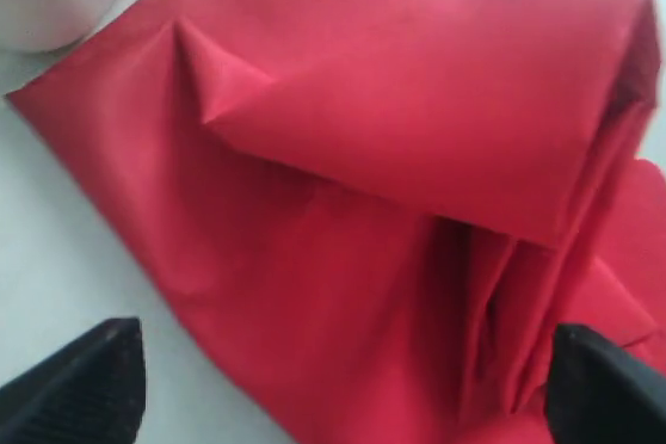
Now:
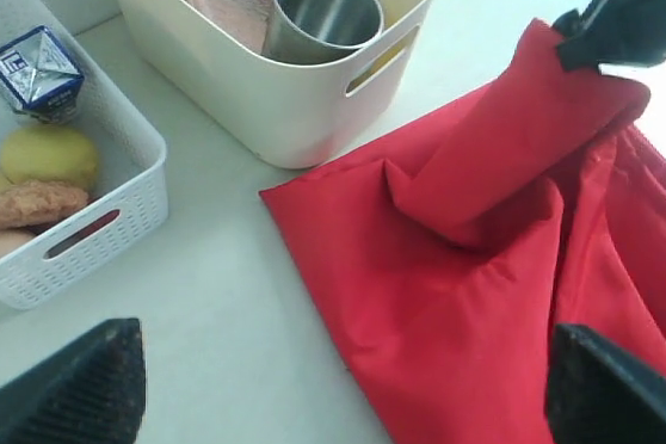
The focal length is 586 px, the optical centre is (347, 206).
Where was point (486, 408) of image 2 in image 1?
[354, 327]
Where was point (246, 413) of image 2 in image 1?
hidden
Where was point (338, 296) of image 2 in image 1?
[148, 231]
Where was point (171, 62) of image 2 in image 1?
out of view
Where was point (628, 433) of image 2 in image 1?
on the gripper
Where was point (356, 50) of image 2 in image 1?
out of view
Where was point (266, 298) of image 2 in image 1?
[54, 247]
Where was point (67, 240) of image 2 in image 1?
out of view
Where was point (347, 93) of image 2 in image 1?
out of view
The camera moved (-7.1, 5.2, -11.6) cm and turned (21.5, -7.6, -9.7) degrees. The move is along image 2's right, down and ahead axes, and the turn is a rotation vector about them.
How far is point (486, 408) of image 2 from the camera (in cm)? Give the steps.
In image 1: (354, 327)
Lens distortion: small
Without the rotation = (354, 327) rotated by (-21.5, 7.6, 9.7) degrees = (395, 597)
Parallax in y = 597 - 408 = 189 px
Pixels from centre = 597 - 206 = 391 px
Depth = (focal length * move down - pixels from centre * move ahead) / parallax = (586 * 5.2 - 391 * (-11.6)) / 189 = (3047.2 - (-4535.6)) / 189 = 7582.8 / 189 = 40.1 cm
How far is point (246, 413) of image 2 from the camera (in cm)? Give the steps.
In image 1: hidden, so can't triangulate
Estimated depth ≈ 39.7 cm
